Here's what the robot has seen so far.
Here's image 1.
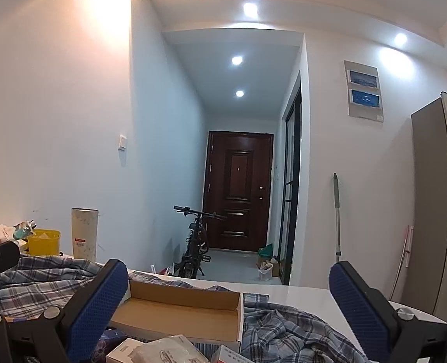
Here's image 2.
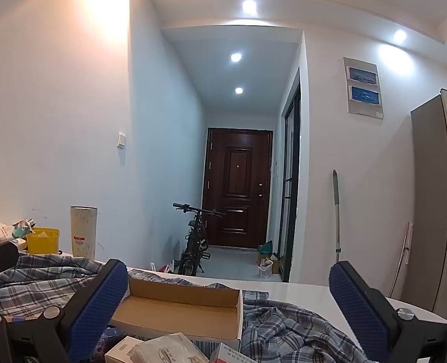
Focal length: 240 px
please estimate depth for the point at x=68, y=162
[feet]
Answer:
The camera is 3.2 ft from the point at x=68, y=162.
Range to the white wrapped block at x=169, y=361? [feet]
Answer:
The depth is 0.6 ft.
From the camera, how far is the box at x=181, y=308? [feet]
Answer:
Estimated at 1.3 ft.
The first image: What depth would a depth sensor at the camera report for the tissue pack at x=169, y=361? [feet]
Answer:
The camera is 0.6 ft from the tissue pack at x=169, y=361.
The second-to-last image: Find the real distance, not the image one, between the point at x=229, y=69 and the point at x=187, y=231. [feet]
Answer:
Straight line: 7.4 ft.
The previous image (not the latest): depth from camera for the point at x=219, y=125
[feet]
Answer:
Around 14.5 ft.
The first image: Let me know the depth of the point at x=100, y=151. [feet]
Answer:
Close to 4.1 ft.
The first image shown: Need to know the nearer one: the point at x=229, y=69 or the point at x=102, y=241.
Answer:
It's the point at x=102, y=241.
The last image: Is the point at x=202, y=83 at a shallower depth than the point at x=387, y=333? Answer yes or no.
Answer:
no
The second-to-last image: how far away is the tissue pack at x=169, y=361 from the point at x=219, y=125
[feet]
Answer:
Close to 14.5 ft.
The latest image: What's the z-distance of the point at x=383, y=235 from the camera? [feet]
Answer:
4.8 ft or so.
